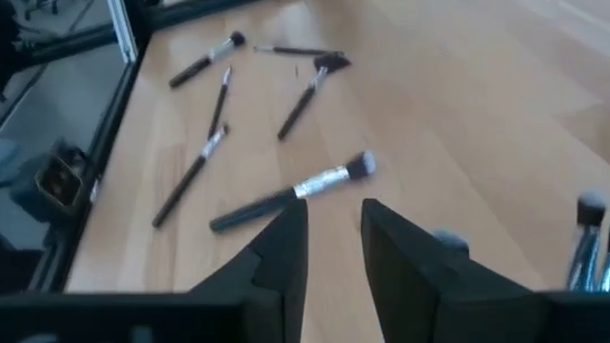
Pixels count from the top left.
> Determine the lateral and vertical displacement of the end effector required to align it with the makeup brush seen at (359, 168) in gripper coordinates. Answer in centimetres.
3.5cm right; 6.4cm down
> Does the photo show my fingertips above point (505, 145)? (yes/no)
No
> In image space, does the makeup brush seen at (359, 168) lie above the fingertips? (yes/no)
Yes
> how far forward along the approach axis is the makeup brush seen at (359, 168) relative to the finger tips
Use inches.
7.8in
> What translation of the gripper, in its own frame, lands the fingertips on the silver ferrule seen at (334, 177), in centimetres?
1.4cm right; 7.2cm down; 19.6cm forward
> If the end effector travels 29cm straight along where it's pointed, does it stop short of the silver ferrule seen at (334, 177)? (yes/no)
No
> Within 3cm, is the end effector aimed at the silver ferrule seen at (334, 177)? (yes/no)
No
